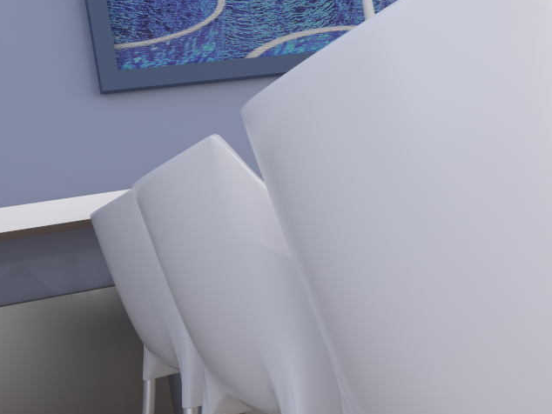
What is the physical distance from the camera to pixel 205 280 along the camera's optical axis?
3.29 ft

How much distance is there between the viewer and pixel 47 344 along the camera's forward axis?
228 centimetres

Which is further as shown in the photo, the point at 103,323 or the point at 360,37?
the point at 103,323

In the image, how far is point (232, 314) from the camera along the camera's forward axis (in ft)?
3.22

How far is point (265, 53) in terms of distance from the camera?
8.56 feet

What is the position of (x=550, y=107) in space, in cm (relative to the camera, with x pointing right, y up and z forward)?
(14, 5, 40)

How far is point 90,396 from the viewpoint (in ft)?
7.56

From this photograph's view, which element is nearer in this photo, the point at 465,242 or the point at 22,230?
the point at 465,242

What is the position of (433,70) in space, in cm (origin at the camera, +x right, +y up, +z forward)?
(9, 8, 43)

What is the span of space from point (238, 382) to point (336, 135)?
61cm

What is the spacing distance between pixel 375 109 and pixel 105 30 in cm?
211

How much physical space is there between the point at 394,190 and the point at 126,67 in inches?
82.2

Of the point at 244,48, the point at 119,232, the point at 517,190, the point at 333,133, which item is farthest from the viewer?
the point at 244,48

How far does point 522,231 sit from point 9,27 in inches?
89.7

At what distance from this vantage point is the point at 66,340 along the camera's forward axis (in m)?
2.30

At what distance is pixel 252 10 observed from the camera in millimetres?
2609

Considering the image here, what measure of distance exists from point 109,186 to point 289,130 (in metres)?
1.99

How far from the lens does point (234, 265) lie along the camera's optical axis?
0.95 meters

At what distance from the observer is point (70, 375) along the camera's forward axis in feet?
7.52

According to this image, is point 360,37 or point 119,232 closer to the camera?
point 360,37

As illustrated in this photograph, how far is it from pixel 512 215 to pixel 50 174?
215 centimetres

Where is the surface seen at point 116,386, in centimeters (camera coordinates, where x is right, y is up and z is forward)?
(-49, -55, 233)

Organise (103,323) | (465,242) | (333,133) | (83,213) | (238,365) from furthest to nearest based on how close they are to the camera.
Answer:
(103,323), (83,213), (238,365), (333,133), (465,242)
